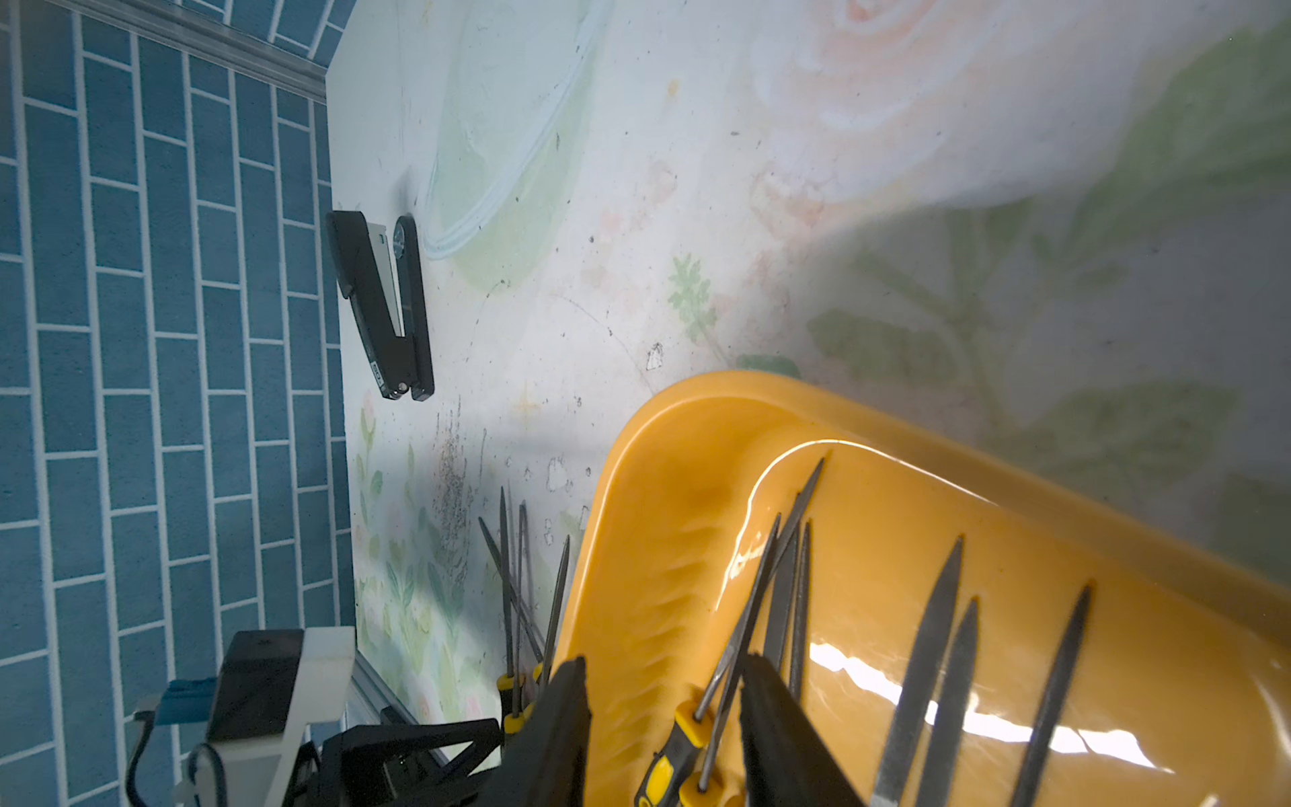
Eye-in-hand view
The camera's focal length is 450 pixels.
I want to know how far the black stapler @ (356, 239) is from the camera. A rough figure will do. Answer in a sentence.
The camera is 370 millimeters from the black stapler @ (356, 239).
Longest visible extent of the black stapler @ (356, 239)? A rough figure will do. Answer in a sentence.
My estimate is 141 millimeters.
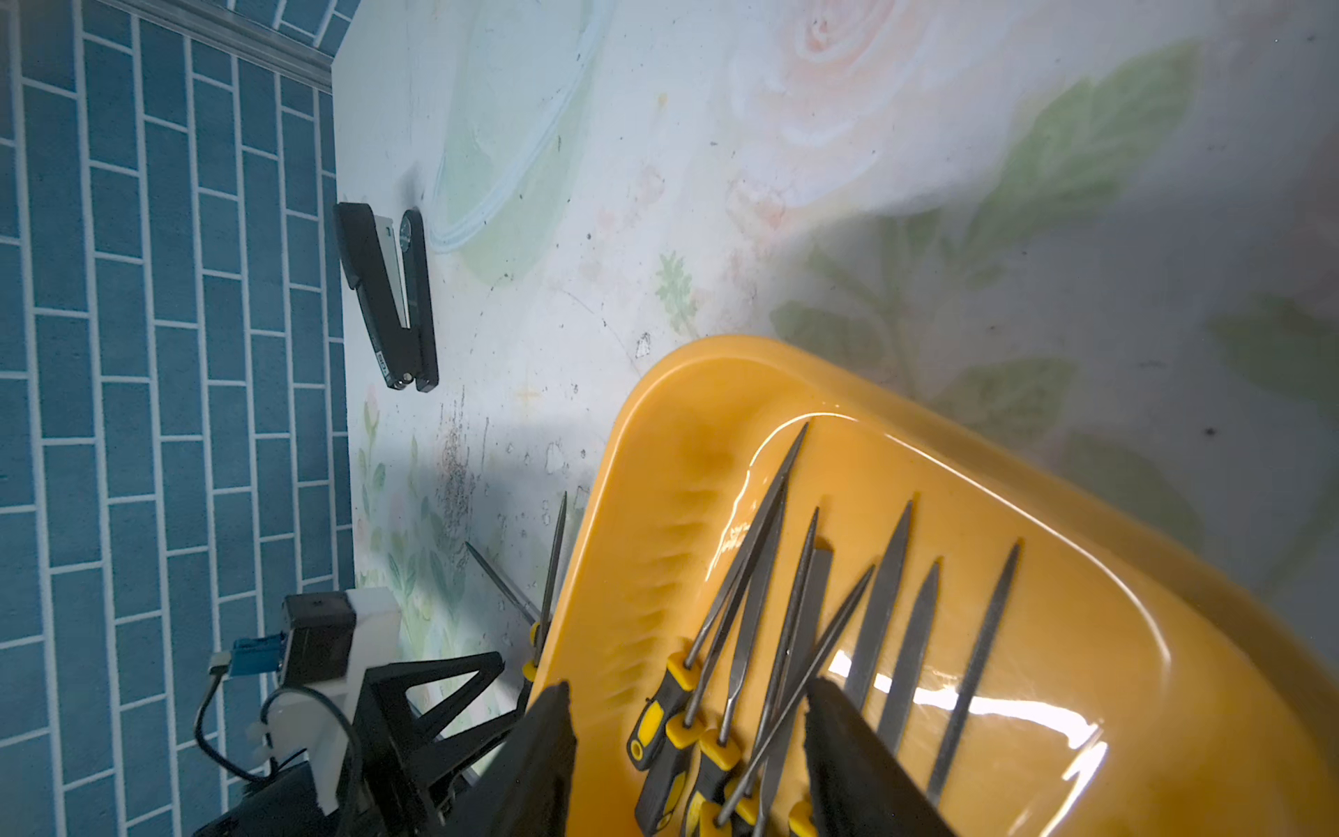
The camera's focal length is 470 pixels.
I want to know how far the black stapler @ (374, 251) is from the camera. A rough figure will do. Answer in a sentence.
The camera is 395 millimeters from the black stapler @ (374, 251).
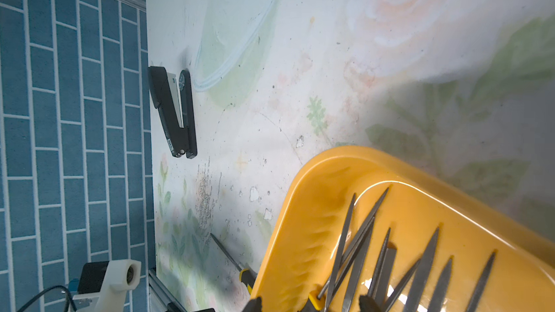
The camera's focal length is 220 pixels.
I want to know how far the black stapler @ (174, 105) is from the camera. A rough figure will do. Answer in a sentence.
The camera is 394 millimeters from the black stapler @ (174, 105).
